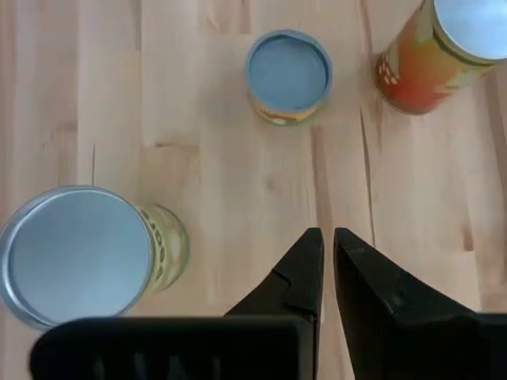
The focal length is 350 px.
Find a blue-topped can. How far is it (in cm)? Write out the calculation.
Pixel: (287, 73)
Endpoints: (288, 30), (288, 124)
Apparent size = 124 - 30 = 94 px
True size: about 6.9 cm
Depth = focal length * true size / apparent size = 350 * 6.9 / 94 = 25.7 cm
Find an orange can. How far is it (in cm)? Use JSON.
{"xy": [457, 42], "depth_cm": 19.9}
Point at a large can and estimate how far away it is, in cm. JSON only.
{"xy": [82, 253], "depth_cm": 16.1}
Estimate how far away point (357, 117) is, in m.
0.29
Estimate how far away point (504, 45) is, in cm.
20.3
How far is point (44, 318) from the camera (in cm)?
15.6
